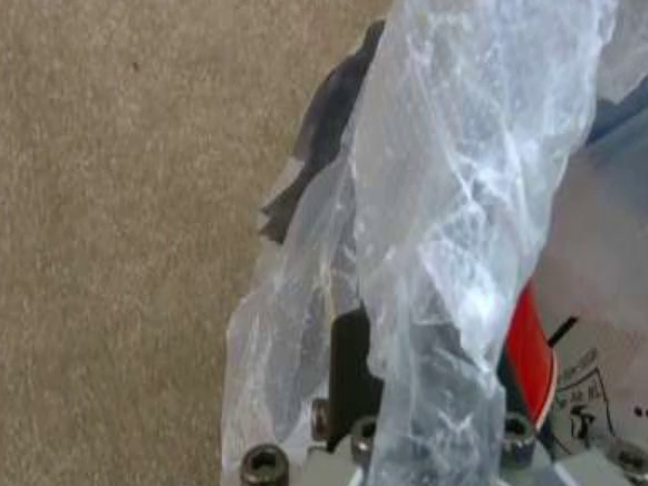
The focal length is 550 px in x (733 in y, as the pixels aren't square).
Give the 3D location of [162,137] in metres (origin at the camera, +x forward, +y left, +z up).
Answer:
(0.469, 0.134, 0.065)

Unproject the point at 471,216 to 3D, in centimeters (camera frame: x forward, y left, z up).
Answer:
(10.2, -2.8, 0.4)

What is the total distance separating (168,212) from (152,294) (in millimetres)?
55

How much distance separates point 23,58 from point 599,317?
16.97 inches

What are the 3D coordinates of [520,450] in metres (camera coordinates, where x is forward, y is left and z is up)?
(0.098, -0.037, -0.029)

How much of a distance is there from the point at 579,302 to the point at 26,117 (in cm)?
40.0

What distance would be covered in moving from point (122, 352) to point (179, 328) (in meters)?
0.044

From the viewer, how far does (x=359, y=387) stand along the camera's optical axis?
116 millimetres

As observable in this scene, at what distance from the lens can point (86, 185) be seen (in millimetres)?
431

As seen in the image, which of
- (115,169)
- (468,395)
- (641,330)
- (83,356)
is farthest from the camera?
(115,169)

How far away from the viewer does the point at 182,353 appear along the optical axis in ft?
1.386

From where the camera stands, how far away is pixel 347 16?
0.593 metres

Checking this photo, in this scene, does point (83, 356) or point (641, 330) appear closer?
point (641, 330)

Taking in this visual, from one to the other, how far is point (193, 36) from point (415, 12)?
42.2 centimetres

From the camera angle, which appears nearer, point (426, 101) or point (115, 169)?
point (426, 101)

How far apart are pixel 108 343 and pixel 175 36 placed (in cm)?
21.8

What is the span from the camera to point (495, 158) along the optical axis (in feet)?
0.342

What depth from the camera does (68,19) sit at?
0.467m

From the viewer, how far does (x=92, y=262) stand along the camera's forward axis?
0.416 metres

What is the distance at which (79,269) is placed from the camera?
1.349ft

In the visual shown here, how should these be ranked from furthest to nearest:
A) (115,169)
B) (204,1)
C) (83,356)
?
(204,1) → (115,169) → (83,356)

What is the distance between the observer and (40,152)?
1.395ft

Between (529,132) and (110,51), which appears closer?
(529,132)
